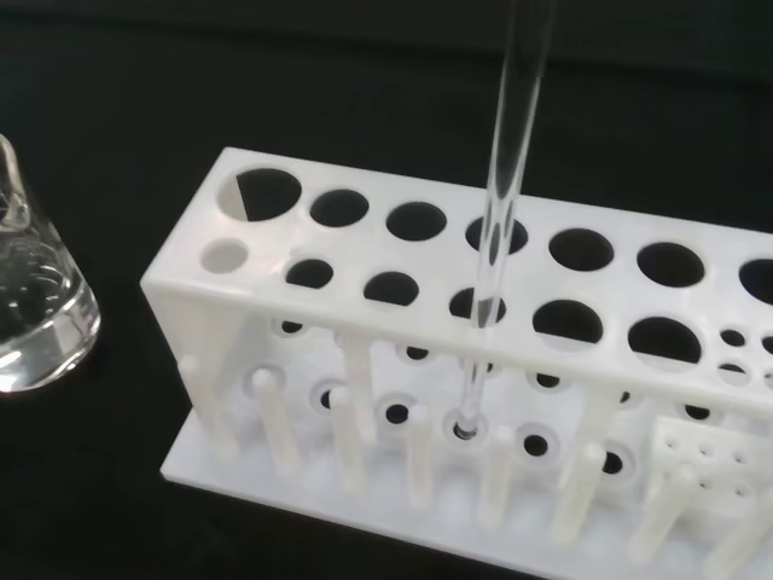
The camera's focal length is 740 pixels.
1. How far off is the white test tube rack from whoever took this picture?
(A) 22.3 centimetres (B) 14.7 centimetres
A
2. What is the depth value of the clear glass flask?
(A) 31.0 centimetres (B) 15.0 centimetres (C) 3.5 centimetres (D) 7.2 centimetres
A
